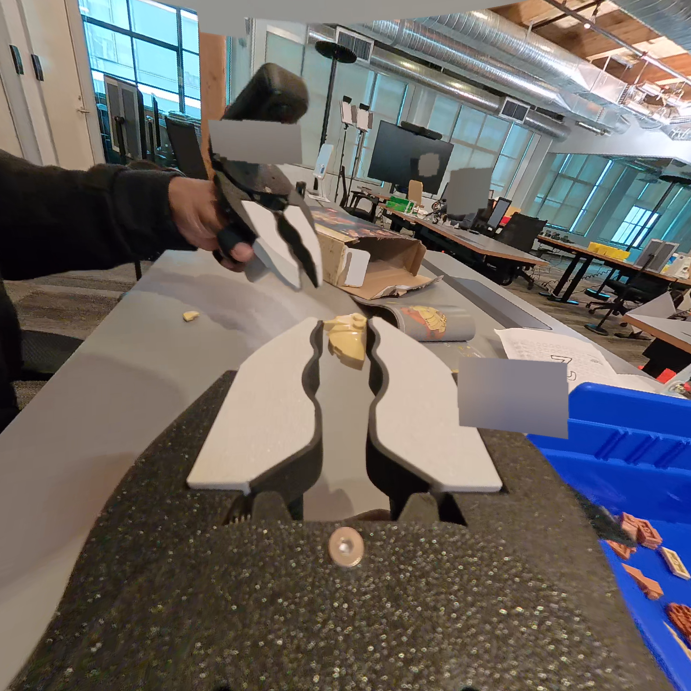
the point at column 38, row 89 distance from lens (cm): 229
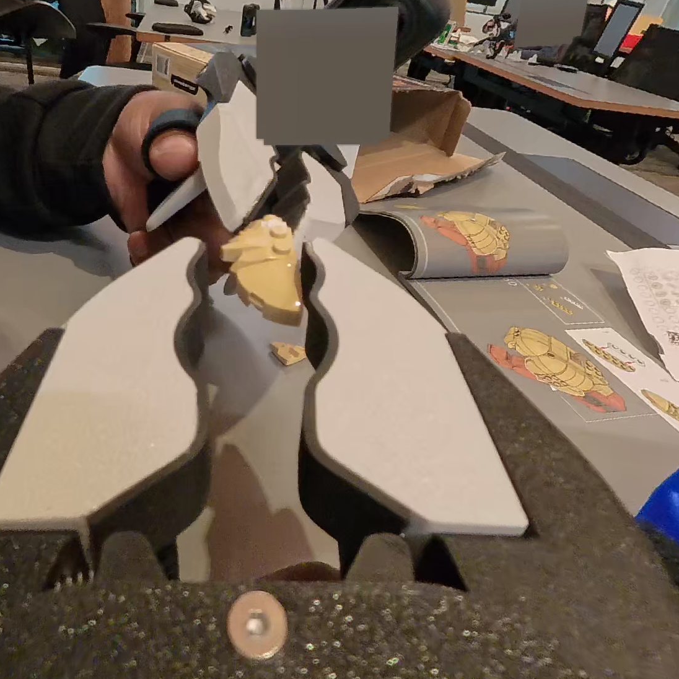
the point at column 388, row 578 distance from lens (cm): 6
